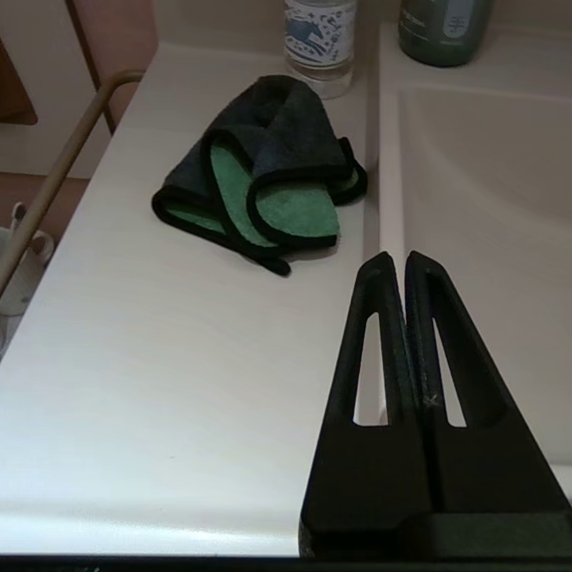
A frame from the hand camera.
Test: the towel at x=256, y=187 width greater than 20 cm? No
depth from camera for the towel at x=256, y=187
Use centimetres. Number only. 35.5
